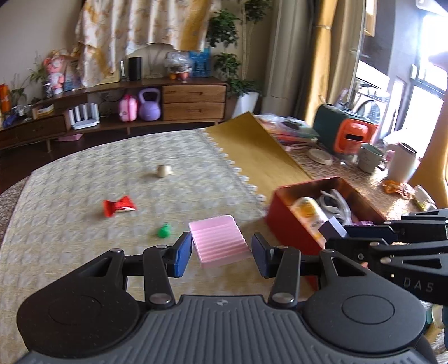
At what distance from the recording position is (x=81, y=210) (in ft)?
1.072

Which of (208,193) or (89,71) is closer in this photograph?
(208,193)

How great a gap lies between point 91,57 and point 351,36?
212.5 cm

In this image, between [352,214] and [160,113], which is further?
[160,113]

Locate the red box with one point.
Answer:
[283,223]

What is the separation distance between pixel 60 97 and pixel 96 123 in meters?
0.438

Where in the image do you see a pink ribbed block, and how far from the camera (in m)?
(221,240), 0.155 m

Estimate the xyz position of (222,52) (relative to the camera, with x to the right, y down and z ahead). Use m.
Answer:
(0.007, -1.155, 1.551)

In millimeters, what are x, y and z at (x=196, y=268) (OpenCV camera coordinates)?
(-35, 112, 271)

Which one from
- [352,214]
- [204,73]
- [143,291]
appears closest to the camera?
[143,291]

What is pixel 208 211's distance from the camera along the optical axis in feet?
1.201

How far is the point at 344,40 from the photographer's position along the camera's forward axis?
115.6 centimetres

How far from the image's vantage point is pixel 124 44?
4.141 ft

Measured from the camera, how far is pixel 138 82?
4.865ft

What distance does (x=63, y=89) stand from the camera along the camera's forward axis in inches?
52.55

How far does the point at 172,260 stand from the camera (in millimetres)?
102

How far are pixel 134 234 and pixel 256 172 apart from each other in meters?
0.298

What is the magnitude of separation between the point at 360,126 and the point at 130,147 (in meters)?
0.706

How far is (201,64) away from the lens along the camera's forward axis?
1670 mm
